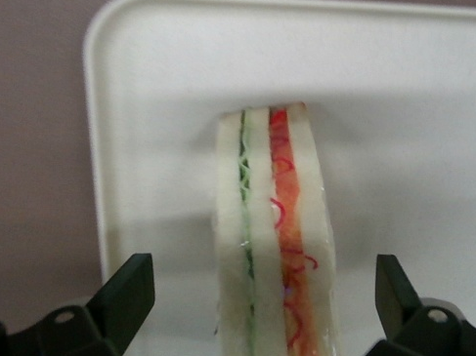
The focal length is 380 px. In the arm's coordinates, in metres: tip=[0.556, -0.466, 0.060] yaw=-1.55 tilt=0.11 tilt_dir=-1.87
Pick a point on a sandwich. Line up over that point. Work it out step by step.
Sandwich: pixel (275, 221)
Spot straight below the gripper: (267, 259)
Error right in the image ≈ 0.003 m
Error up in the image ≈ 0.019 m
Image right, in the arm's axes = (cos(yaw), sin(yaw)) = (cos(-1.55), sin(-1.55)) = (0.021, -1.000)
Image up, in the arm's axes = (-sin(yaw), cos(yaw)) = (1.000, 0.021)
Move = error right · image right + error up · image up = 0.003 · (0.021, -1.000) + 0.019 · (1.000, 0.021) = (0.019, -0.003) m
New position = tip + move = (0.556, -0.466) + (0.019, -0.003) = (0.575, -0.469) m
Distance to move = √(0.019² + (-0.003)²) = 0.019 m
Lined up before moving (within 0.02 m)? 0.019 < 0.02, so yes
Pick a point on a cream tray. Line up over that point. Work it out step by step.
Cream tray: pixel (469, 95)
Spot straight below the gripper: (267, 259)
Error right in the image ≈ 0.120 m
Error up in the image ≈ 0.064 m
Image right, in the arm's axes = (cos(yaw), sin(yaw)) = (cos(-1.55), sin(-1.55)) = (0.021, -1.000)
Image up, in the arm's axes = (-sin(yaw), cos(yaw)) = (1.000, 0.021)
Move = error right · image right + error up · image up = 0.120 · (0.021, -1.000) + 0.064 · (1.000, 0.021) = (0.067, -0.119) m
New position = tip + move = (0.556, -0.466) + (0.067, -0.119) = (0.623, -0.585) m
Distance to move = √(0.067² + (-0.119)²) = 0.137 m
Lined up before moving (within 0.02 m)? 0.137 ≥ 0.02, so no
